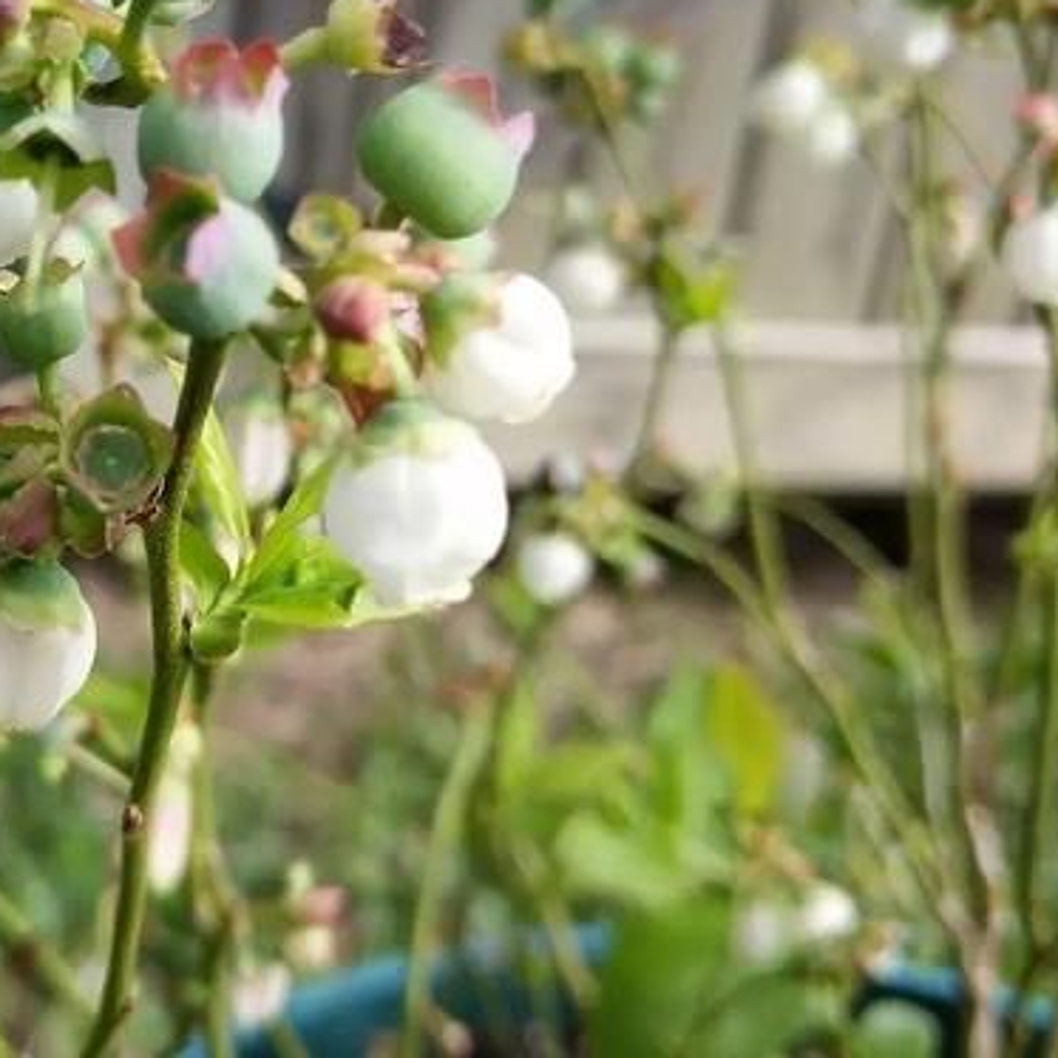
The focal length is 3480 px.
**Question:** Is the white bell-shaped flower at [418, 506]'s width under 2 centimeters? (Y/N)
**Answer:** Y

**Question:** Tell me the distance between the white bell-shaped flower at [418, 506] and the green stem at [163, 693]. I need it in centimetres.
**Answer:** Close to 2.6 centimeters.

